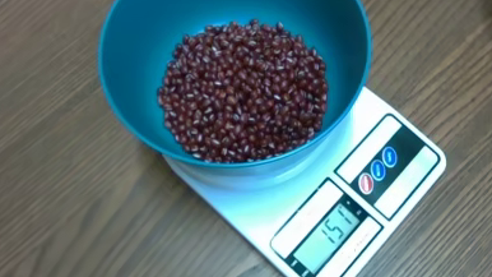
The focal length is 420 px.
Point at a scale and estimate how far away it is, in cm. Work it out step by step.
Pixel: (318, 211)
Edges: (245, 235), (375, 95)
Span in pixels = √((375 - 245)² + (235 - 95)²) = 191 px
Actual span ≈ 15.0 cm
Depth = focal length × actual span / span in pixels = 420 × 15.0 / 191 = 33.0 cm
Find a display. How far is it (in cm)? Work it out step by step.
Pixel: (329, 235)
Edges: (303, 264), (350, 211)
Span in pixels = √((350 - 303)² + (264 - 211)²) = 71 px
Actual span ≈ 5.1 cm
Depth = focal length × actual span / span in pixels = 420 × 5.1 / 71 = 30.2 cm
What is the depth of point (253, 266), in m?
0.311
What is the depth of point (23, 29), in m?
0.381
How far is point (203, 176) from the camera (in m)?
0.289
